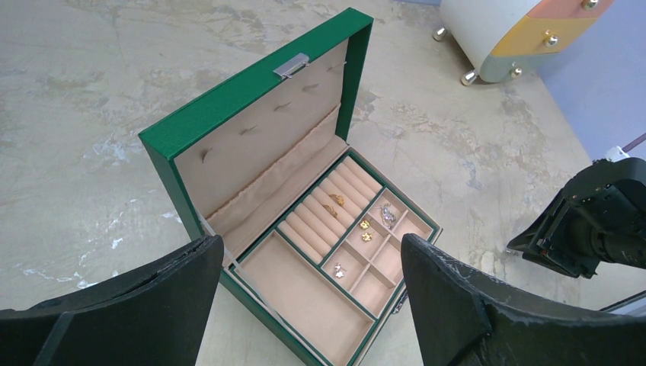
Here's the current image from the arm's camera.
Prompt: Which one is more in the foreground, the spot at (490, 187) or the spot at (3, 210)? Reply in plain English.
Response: The spot at (3, 210) is in front.

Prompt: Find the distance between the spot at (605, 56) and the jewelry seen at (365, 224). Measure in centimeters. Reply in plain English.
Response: approx 68.3 cm

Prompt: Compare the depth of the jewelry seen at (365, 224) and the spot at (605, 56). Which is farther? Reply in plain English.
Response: The spot at (605, 56) is more distant.

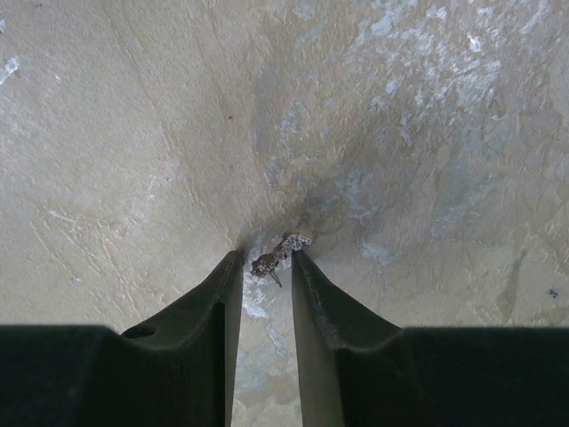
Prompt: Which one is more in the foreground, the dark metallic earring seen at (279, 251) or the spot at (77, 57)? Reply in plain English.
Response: The spot at (77, 57) is in front.

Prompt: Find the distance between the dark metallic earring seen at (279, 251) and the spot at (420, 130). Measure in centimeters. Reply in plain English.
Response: approx 6.6 cm

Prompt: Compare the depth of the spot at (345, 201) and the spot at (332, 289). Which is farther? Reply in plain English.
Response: The spot at (345, 201) is more distant.

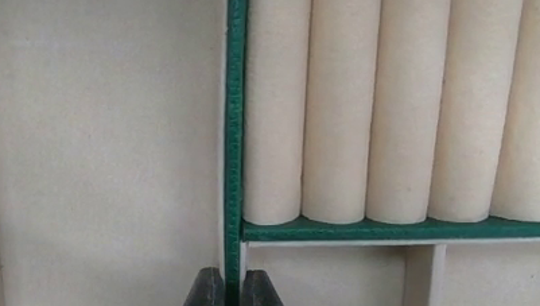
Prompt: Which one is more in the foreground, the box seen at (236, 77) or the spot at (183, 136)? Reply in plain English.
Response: The box seen at (236, 77) is in front.

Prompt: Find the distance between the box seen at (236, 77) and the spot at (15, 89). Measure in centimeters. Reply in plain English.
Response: approx 5.5 cm

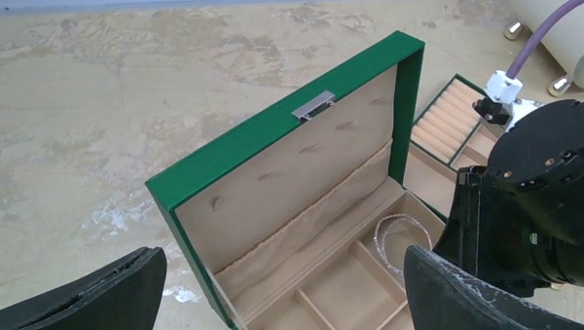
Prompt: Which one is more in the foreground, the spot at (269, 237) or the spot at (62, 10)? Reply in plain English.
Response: The spot at (269, 237) is in front.

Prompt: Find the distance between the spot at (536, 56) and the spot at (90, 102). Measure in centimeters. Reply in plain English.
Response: approx 66.5 cm

